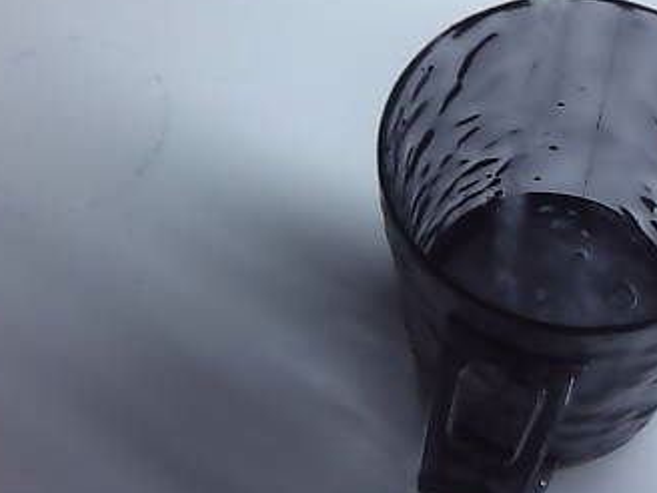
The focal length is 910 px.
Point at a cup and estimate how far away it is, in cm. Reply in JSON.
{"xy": [577, 157], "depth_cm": 23.9}
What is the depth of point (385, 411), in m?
0.247
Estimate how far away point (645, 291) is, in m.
0.250
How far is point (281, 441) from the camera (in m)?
0.244
